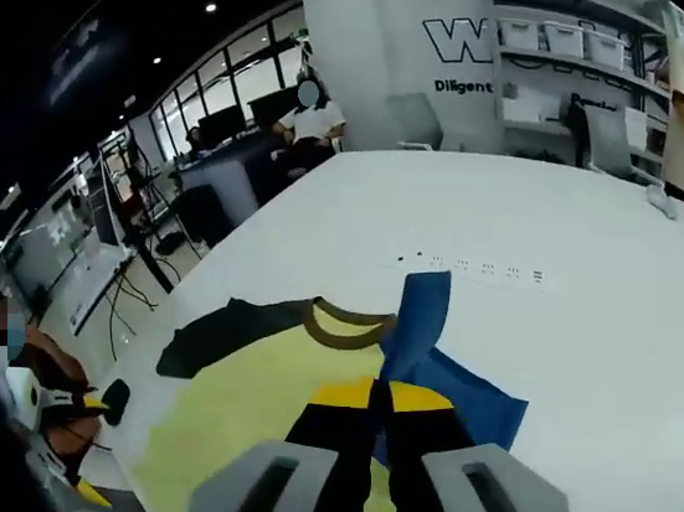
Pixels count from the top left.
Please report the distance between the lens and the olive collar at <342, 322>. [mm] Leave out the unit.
345

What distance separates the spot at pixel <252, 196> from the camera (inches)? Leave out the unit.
79.1

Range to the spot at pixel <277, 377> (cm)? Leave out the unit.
30.1

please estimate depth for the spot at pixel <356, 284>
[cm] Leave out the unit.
40.7

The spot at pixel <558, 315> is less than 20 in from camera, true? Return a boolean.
True

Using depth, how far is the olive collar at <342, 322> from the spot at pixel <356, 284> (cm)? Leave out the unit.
8.1

